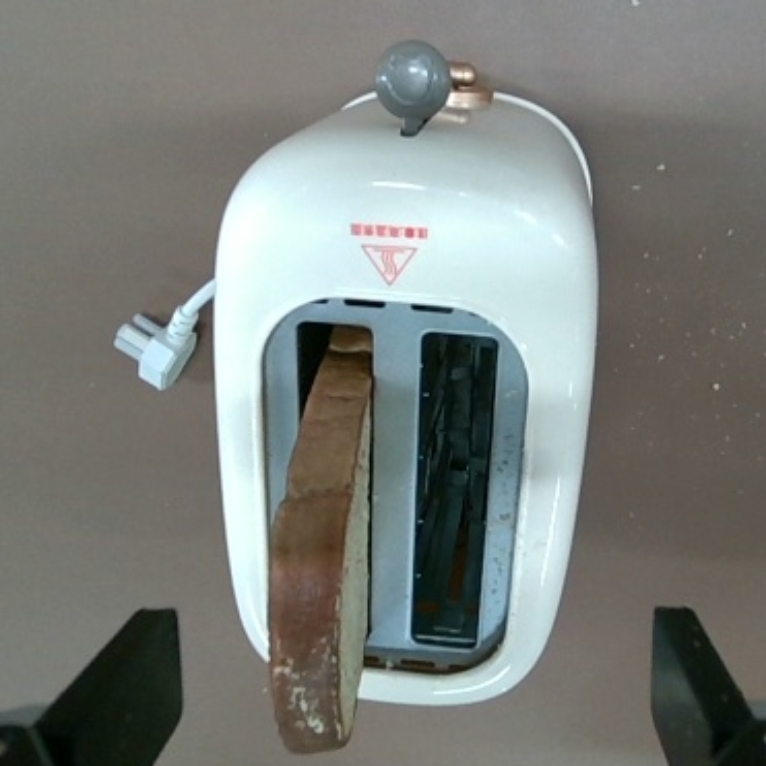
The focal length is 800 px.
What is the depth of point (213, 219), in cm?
41.8
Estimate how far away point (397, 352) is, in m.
0.26
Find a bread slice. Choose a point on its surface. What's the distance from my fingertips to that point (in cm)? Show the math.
Where the fingertips would meet: pixel (419, 625), depth ≈ 16.4 cm
Bread slice: pixel (323, 521), depth ≈ 22.0 cm
Ahead = object depth - fingertip depth = 22.0 - 16.4 = 5.6 cm
Right of the fingertips ≈ -3.0 cm
Down from the fingertips ≈ -0.8 cm
Total distance = √(ahead² + right² + down²) = √(5.6² + (-3.0)² + (-0.8)²) = 6.4 cm
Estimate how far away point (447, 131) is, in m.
0.26
